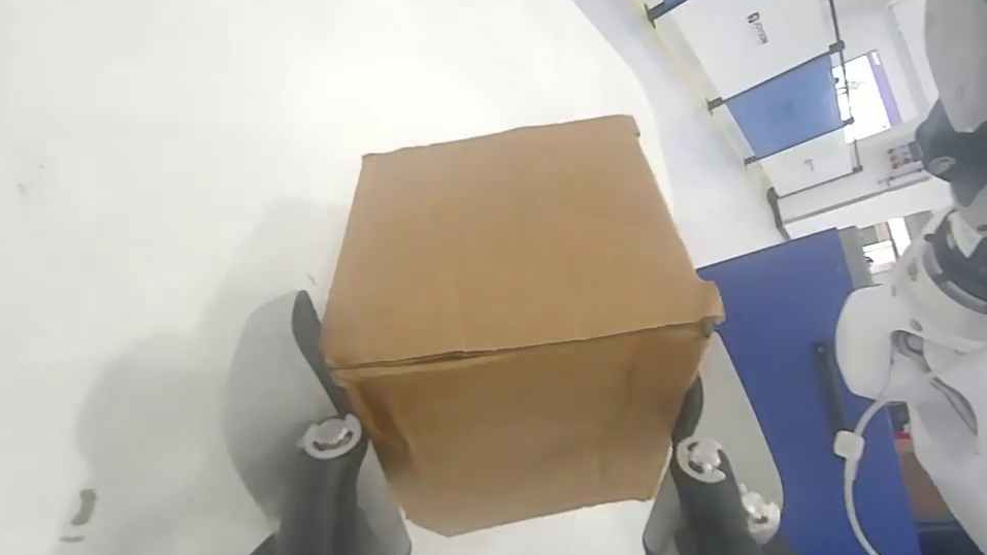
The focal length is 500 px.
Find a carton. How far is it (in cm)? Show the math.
Pixel: (512, 309)
Opposite edges: (328, 361), (716, 288)
Apparent size = sqrt((716 - 328)^2 + (361 - 288)^2) = 395 px
Physical size ≈ 7.5 cm
Depth = focal length * physical size / apparent size = 500 * 7.5 / 395 = 9.5 cm
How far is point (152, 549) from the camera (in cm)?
11.5
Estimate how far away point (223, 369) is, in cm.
13.8
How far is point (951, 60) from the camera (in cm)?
14.1
